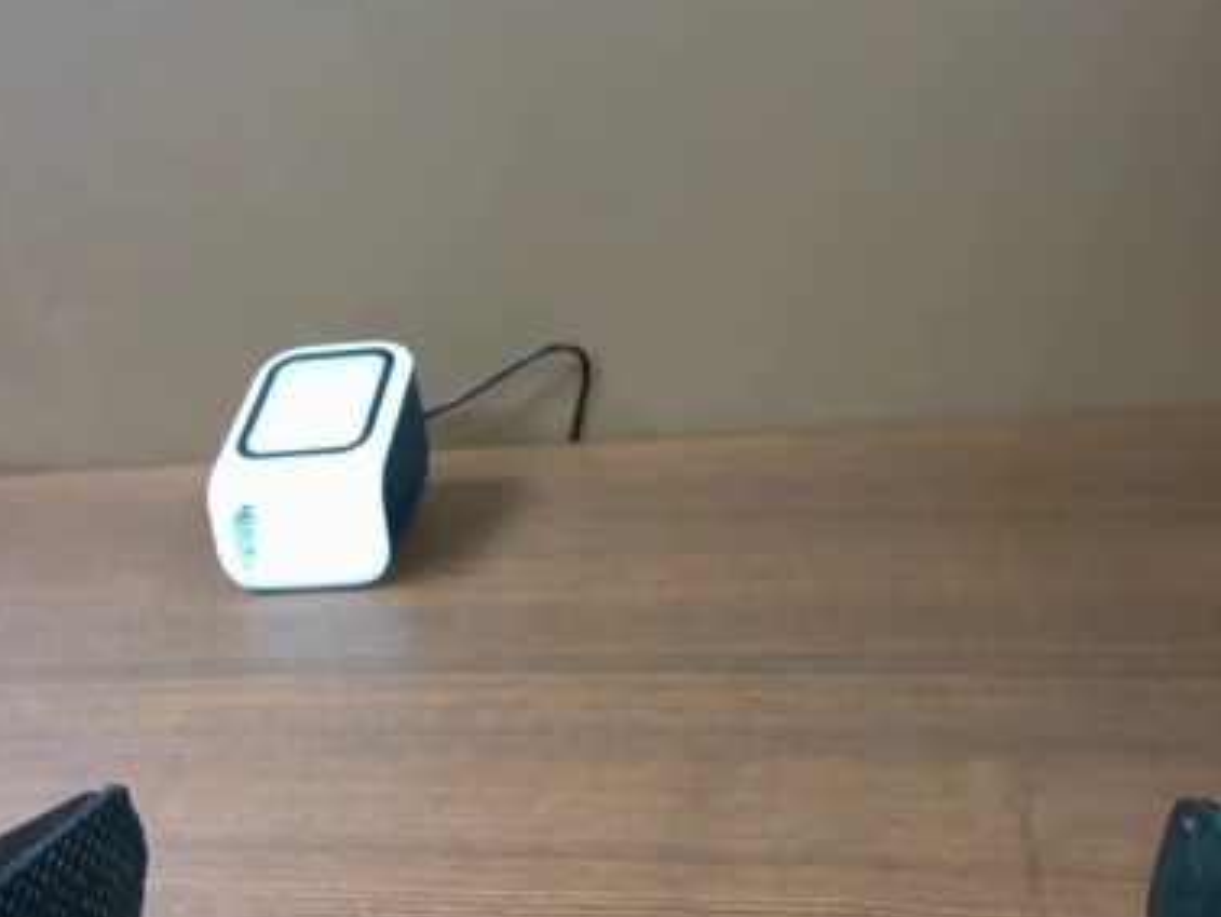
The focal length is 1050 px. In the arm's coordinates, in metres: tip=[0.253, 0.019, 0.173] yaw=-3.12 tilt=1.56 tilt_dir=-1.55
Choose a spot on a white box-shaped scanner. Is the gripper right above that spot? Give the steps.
White box-shaped scanner: pixel (322, 458)
Going straight down, the gripper lands: below the image
Offset right in the image ≈ -0.172 m
Offset up in the image ≈ 0.385 m
Image right, in the arm's axes = (cos(yaw), sin(yaw)) = (cos(-3.12), sin(-3.12)) = (-1.000, -0.022)
Image up, in the arm's axes = (-sin(yaw), cos(yaw)) = (0.022, -1.000)
Move = offset right × image right + offset up × image up = -0.172 × (-1.000, -0.022) + 0.385 × (0.022, -1.000) = (0.180, -0.381) m
Goal = tip + move = (0.253, 0.019) + (0.180, -0.381) = (0.433, -0.362) m
Distance to move = √(0.180² + (-0.381)²) = 0.421 m
Lined up (within 0.02 m)? 0.421 ≥ 0.02, so no
